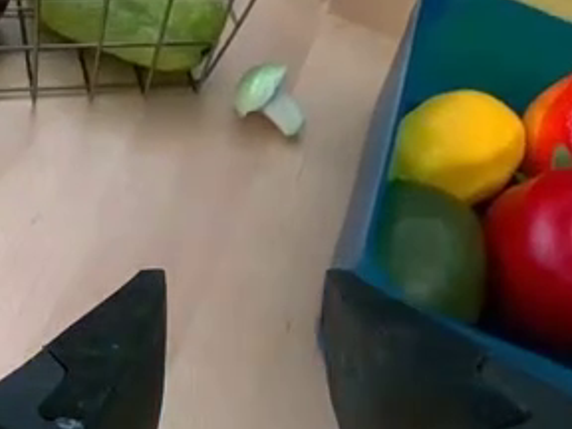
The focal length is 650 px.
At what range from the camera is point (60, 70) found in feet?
0.938

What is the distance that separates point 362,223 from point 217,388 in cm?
7.6

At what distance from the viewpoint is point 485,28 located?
314 millimetres

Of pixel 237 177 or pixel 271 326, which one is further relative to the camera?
pixel 237 177

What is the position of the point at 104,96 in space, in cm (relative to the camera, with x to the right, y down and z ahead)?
(-8.4, -5.4, 28.5)

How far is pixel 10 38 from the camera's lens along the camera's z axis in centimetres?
28.7

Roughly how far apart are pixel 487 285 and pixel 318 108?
117 millimetres

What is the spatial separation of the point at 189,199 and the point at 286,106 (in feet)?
0.239

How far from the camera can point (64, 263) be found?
0.233 meters

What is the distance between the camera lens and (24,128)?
0.859 feet

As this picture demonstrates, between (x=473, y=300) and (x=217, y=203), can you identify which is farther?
(x=217, y=203)

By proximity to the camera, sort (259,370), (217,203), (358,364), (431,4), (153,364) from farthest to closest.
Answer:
(431,4) > (217,203) > (259,370) > (358,364) > (153,364)

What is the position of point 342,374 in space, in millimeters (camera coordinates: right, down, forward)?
(9, 26, 108)

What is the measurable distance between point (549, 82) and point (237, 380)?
213mm

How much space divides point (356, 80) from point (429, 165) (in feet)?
0.300

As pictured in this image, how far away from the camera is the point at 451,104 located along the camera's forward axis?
28.2 centimetres

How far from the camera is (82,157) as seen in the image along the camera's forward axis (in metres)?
0.263

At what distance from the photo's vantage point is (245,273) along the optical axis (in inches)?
10.09

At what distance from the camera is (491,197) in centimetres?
28.3

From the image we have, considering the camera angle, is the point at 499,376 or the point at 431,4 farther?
the point at 431,4

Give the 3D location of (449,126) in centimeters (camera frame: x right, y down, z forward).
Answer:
(6.6, -3.6, 27.5)

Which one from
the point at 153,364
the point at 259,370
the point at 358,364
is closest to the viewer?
the point at 153,364

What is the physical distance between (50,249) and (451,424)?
192mm
